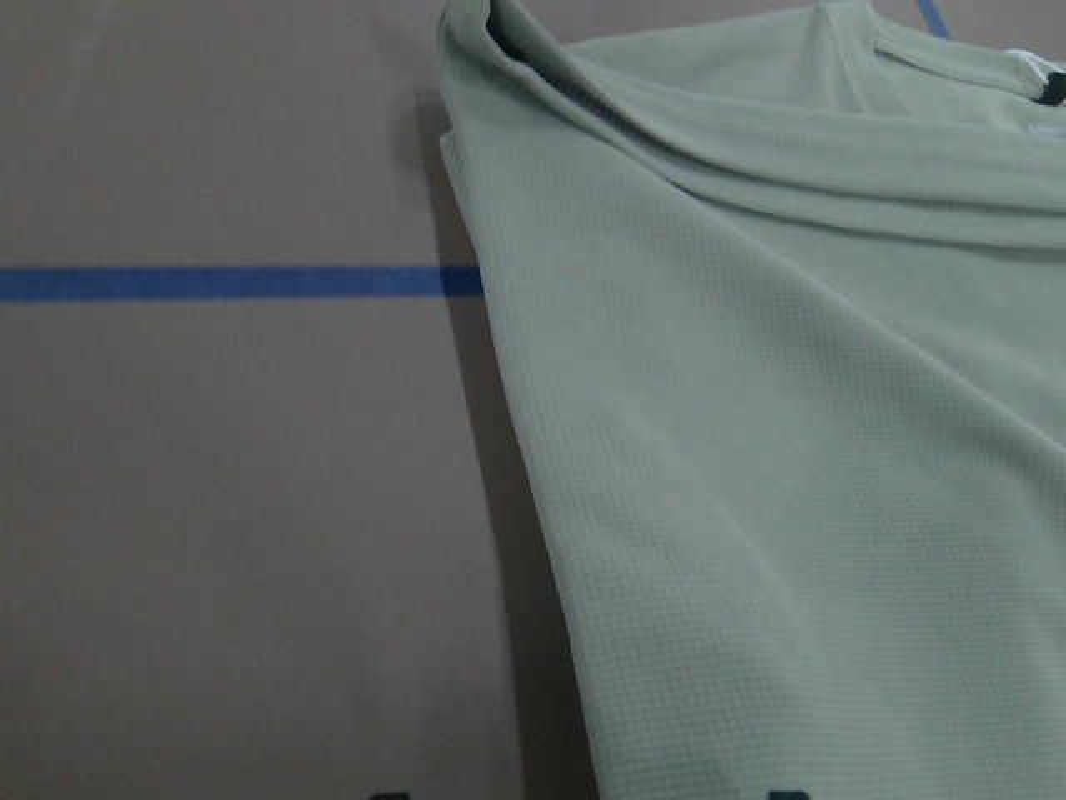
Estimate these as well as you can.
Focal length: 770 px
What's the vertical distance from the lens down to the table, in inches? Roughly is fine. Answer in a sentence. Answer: The camera is 7 in above the table.
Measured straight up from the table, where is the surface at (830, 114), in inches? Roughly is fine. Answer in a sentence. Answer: Relative to the table, the height of the surface at (830, 114) is 0 in.
